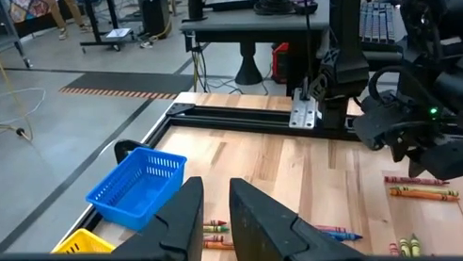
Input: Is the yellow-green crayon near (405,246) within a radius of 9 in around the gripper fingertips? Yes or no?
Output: no
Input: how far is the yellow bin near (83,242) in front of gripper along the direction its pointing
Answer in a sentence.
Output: Counting only the direction the gripper points, the yellow bin near (83,242) is ahead of the jaw tips by 0.26 m.
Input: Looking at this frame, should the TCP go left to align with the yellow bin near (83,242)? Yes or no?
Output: yes
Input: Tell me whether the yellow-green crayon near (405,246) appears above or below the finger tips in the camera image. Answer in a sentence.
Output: In the camera image, the yellow-green crayon near (405,246) is below the finger tips.
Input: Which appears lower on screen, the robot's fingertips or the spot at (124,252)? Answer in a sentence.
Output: In the photo, the spot at (124,252) appears lower than the robot's fingertips.
